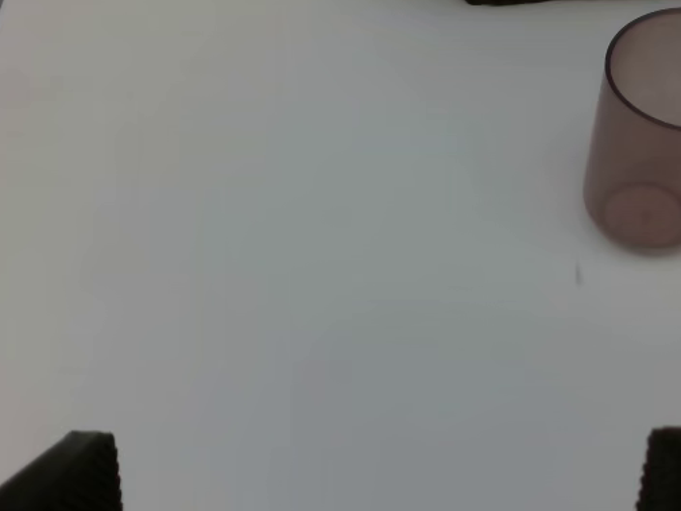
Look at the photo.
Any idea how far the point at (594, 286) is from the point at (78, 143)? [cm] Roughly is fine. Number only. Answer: 28
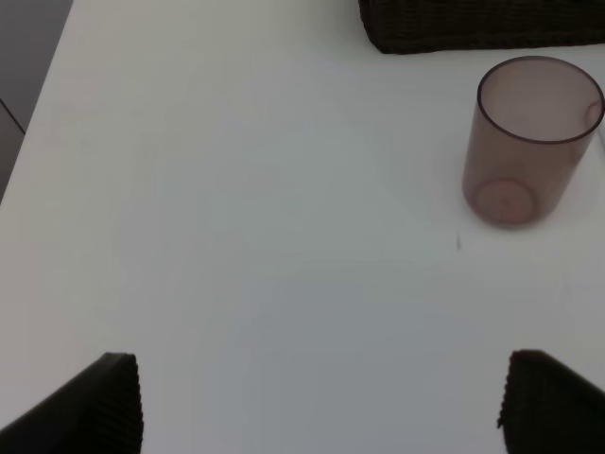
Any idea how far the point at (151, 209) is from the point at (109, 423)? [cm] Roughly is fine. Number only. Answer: 34
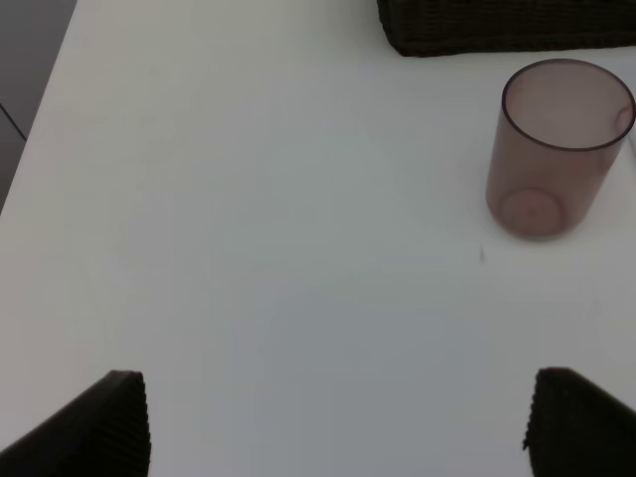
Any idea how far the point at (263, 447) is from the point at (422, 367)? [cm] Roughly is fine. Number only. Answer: 10
